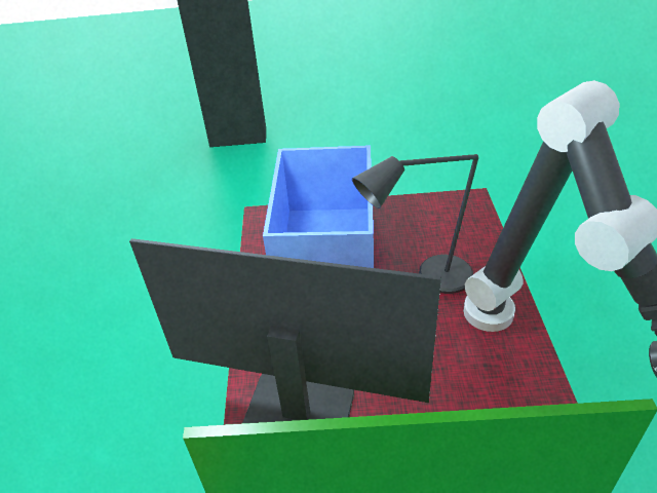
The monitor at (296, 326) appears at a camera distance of 108.2 cm.
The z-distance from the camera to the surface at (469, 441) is 101.3 cm.
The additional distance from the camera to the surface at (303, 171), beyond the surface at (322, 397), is 41.4 cm.
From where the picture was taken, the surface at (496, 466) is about 107.6 cm away.
